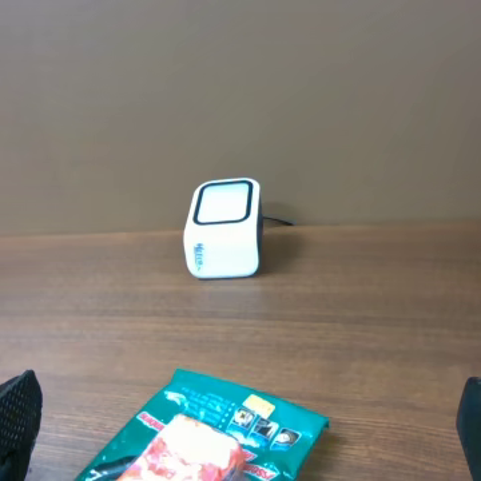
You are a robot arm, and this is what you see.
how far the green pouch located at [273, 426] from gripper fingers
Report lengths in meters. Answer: 0.220 m
